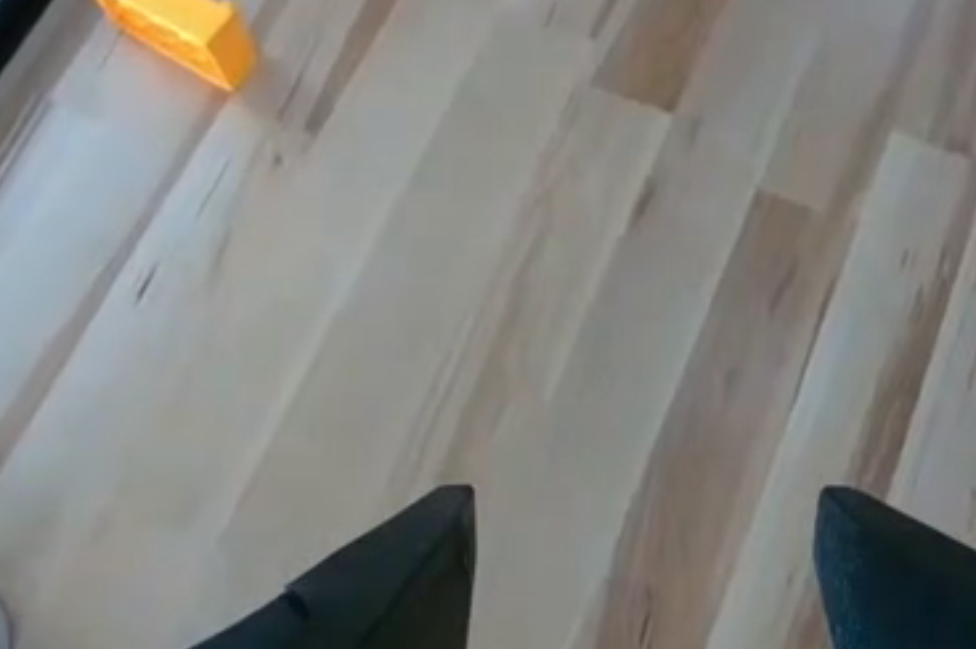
Along the approach vector, what's the offset from the TCP to the yellow-orange block?
about 10.7 inches
Aligning with the yellow-orange block. Lateral correction? Vertical correction?
6.6 inches left, 2.9 inches up
